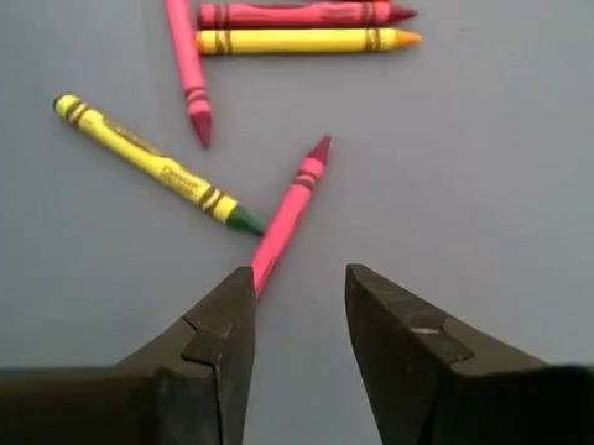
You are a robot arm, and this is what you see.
If this image were displayed normally, would the yellow-green crayon at column 152, row 161 show up on the right or left half? Answer: left
Would pushing the pink crayon at column 290, row 211 away from the yellow-green crayon at column 152, row 161 send it rightward in this image? Answer: yes
